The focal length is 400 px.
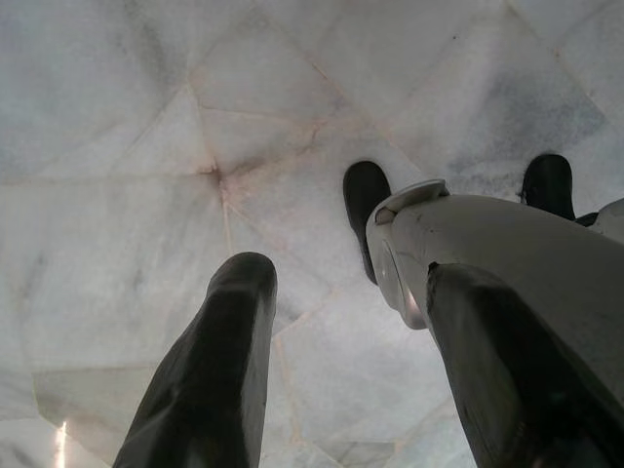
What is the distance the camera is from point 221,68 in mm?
577

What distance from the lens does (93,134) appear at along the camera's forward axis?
1.968ft

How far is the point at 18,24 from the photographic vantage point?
0.568 m

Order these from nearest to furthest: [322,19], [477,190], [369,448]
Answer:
1. [322,19]
2. [477,190]
3. [369,448]

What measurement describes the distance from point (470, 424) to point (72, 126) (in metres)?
0.688

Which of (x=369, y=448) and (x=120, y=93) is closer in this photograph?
(x=120, y=93)

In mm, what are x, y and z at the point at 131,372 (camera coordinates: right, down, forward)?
(-321, 246, 682)

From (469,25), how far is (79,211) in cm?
66.0

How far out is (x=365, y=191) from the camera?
59.5 cm

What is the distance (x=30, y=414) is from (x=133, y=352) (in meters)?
0.231

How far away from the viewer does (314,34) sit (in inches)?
22.26

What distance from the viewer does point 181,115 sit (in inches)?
23.33

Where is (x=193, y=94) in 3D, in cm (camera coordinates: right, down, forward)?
(-18.2, -20.7, 58.6)

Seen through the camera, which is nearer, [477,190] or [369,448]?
[477,190]

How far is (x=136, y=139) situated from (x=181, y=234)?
160mm

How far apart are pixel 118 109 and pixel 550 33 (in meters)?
0.649

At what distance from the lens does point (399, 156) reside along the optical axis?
600 millimetres

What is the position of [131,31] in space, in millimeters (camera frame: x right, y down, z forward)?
(-268, -293, 568)

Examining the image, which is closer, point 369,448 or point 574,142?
point 574,142

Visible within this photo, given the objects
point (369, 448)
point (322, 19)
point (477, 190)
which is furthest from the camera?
point (369, 448)

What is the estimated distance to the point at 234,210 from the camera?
620 millimetres

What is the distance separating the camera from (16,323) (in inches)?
26.11

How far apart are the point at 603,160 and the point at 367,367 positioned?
0.497 meters
